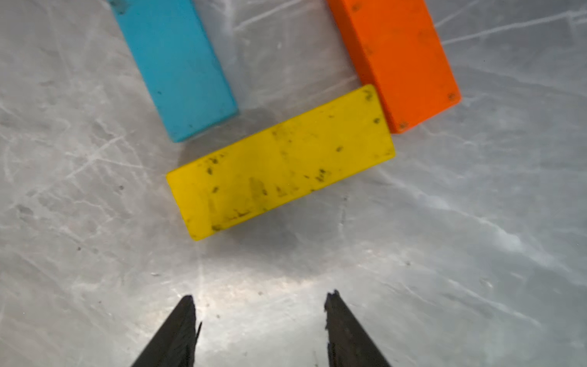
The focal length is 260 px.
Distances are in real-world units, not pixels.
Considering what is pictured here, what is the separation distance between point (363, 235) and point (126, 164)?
0.116 metres

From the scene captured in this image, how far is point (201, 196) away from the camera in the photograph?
10.4cm

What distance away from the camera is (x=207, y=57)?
0.310 ft

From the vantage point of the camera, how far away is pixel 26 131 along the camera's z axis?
0.102 metres

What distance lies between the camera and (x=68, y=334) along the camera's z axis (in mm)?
120

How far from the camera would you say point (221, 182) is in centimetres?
10.5

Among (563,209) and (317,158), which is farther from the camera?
(563,209)

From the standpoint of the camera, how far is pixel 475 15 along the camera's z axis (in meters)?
0.122

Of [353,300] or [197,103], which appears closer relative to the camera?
[197,103]

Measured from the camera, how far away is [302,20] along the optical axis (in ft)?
0.365

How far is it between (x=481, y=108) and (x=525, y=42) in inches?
1.28

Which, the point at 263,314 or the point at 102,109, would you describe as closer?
the point at 102,109

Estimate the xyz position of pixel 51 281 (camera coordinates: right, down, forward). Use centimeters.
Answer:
(-11.6, 4.4, 11.5)

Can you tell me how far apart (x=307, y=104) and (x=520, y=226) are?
0.118 meters

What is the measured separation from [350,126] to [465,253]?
8.6cm

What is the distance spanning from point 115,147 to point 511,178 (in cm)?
18.6

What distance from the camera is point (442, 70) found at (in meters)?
0.109

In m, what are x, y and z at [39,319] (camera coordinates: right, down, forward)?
(-0.124, 0.062, 0.117)

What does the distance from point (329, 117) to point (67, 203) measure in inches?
4.89

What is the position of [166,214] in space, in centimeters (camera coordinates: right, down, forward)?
(-6.0, 1.4, 11.7)

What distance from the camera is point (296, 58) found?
0.114m
